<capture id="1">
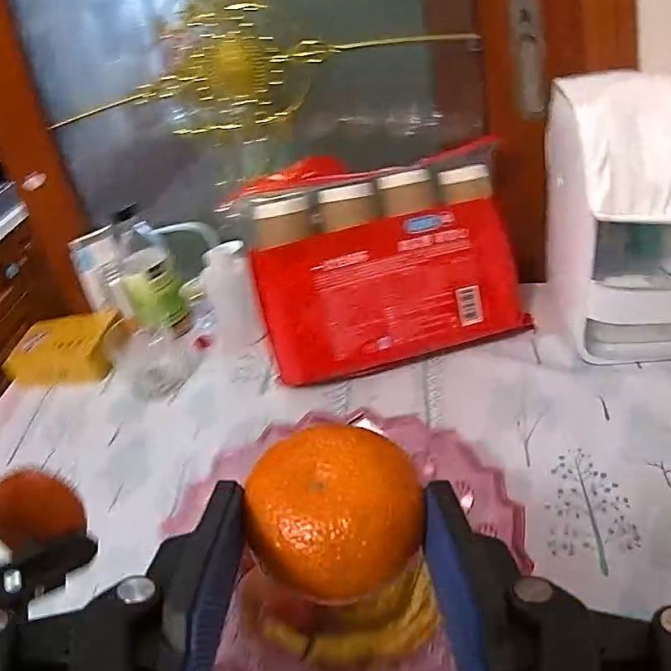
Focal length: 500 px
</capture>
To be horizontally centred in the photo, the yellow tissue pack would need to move right.
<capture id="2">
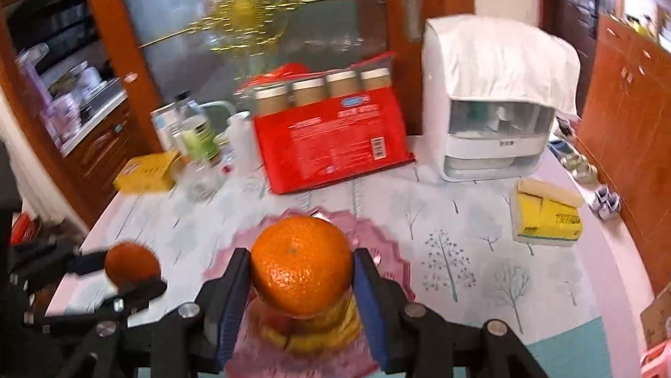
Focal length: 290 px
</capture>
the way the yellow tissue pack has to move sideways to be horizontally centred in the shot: right.
